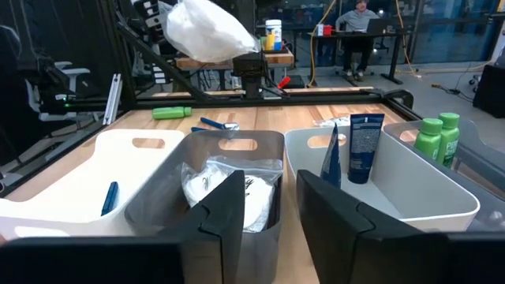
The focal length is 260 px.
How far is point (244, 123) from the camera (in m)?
0.62
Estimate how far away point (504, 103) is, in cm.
266.9
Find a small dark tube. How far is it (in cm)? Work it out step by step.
Location: (364, 147)
Edges: (363, 183), (367, 113)
Span in the image = √((367 - 363)² + (183 - 113)²) = 70 px
True span ≈ 10.1 cm
Depth = focal length × true span / span in the image = 260 × 10.1 / 70 = 37.5 cm
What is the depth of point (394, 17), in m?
3.70
